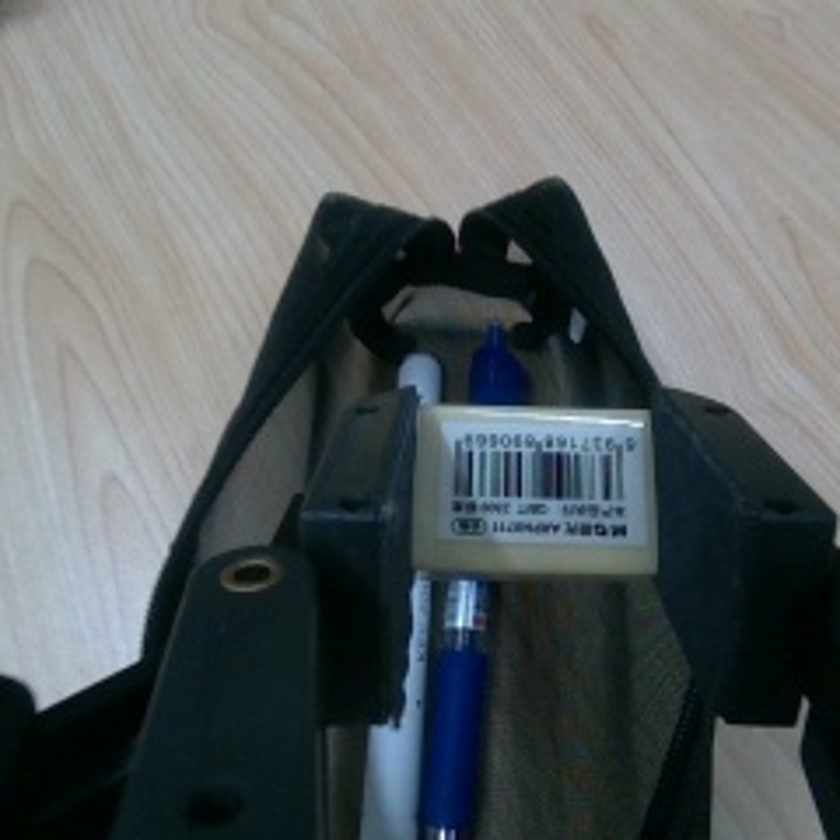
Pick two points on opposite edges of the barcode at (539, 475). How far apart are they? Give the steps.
True span: about 2.2 cm
Edges: (457, 470), (622, 481)
Apparent span = sqrt((622 - 457)^2 + (481 - 470)^2) = 165 px
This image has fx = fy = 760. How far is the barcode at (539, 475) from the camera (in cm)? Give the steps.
Depth = focal length * true span / apparent span = 760 * 2.2 / 165 = 10.1 cm
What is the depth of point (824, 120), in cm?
27.0
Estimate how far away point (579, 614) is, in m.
0.195
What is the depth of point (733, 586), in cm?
7.6
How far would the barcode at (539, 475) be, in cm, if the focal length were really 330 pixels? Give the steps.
Depth = focal length * true span / apparent span = 330 * 2.2 / 165 = 4.4 cm
